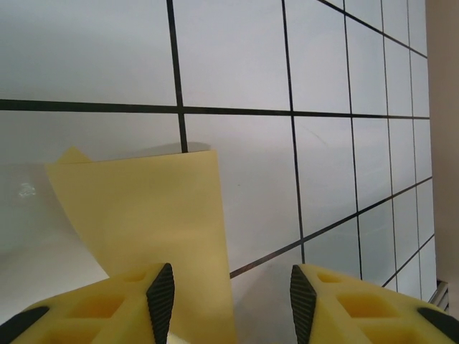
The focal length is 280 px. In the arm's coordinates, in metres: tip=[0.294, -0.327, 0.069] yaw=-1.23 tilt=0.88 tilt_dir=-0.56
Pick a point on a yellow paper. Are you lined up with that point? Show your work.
Yellow paper: pixel (142, 211)
Spot straight below the gripper: (146, 247)
Error right in the image ≈ -0.002 m
Error up in the image ≈ 0.018 m
Image right, in the arm's axes = (cos(yaw), sin(yaw)) = (cos(-1.23), sin(-1.23)) = (0.334, -0.942)
Image up, in the arm's axes = (-sin(yaw), cos(yaw)) = (0.942, 0.334)
Move = error right * image right + error up * image up = -0.002 * (0.334, -0.942) + 0.018 * (0.942, 0.334) = (0.016, 0.008) m
Goal = tip + move = (0.294, -0.327) + (0.016, 0.008) = (0.310, -0.319) m
Length of the move = sqrt(0.016^2 + 0.008^2) = 0.018 m
Lined up (within 0.02 m)? 0.018 < 0.02, so yes
